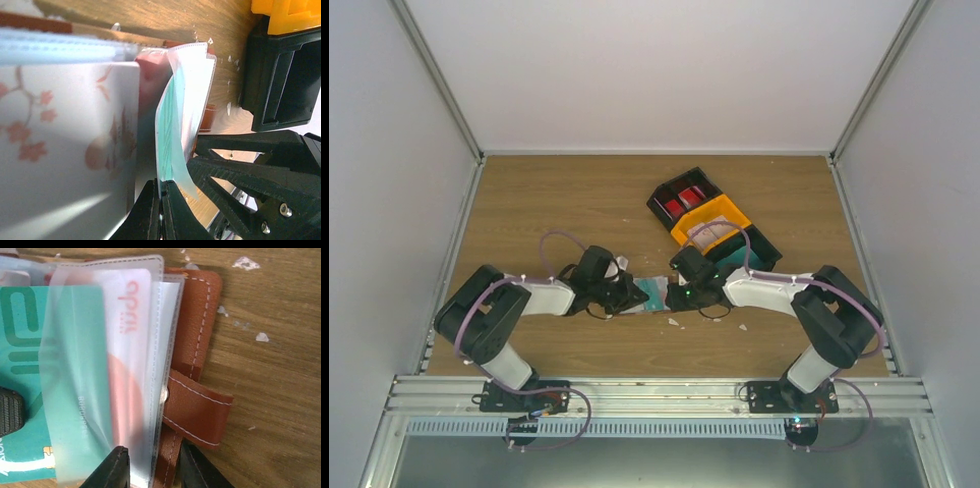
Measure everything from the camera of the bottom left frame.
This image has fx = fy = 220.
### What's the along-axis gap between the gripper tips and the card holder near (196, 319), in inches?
Looking down the gripper's axis, the fingertips are behind the card holder near (196, 319) by 0.4 in.

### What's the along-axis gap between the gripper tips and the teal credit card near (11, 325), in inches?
Looking down the gripper's axis, the fingertips are behind the teal credit card near (11, 325) by 0.7 in.

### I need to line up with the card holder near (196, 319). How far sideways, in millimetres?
The sideways correction needed to align the end effector with the card holder near (196, 319) is 15 mm to the right.

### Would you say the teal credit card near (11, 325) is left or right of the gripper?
Relative to the gripper, the teal credit card near (11, 325) is on the left.

